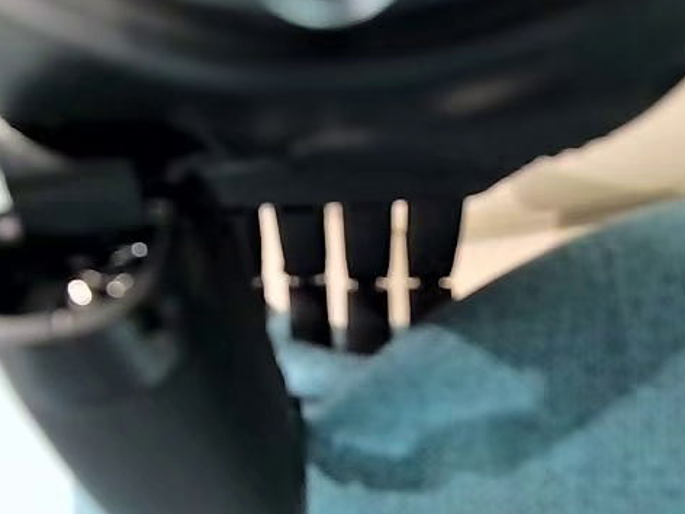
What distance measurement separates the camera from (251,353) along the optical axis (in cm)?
7.2

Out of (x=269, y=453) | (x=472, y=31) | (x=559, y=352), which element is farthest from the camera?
(x=559, y=352)

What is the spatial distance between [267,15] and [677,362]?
102 millimetres

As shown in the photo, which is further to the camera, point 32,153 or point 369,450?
point 369,450

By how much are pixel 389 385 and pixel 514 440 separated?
0.031 m

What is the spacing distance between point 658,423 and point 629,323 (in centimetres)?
2.2

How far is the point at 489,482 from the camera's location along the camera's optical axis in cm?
9.3

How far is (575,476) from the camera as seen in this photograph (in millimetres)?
88

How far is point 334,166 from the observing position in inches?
2.46

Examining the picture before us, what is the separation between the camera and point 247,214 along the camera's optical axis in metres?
0.112

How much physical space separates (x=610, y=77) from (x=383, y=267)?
0.317ft

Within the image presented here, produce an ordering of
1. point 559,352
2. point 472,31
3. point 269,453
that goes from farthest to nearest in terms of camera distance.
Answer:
point 559,352 > point 269,453 > point 472,31

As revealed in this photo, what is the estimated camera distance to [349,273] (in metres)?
0.146

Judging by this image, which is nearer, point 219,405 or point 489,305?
point 219,405

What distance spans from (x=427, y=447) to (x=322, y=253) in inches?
2.65

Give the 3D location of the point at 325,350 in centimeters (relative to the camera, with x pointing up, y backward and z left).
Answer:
(-3.0, -13.9, 0.5)

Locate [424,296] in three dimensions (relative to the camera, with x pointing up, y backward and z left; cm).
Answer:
(-1.3, -13.5, -2.6)

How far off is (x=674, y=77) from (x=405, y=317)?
9.8 centimetres

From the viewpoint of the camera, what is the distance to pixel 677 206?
0.112 metres

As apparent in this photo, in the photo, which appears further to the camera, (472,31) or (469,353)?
(469,353)

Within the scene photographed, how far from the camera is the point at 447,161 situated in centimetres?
6.2

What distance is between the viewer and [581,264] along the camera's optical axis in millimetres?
108

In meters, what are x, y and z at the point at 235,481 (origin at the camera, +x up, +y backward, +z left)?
(-0.038, -0.072, 0.018)
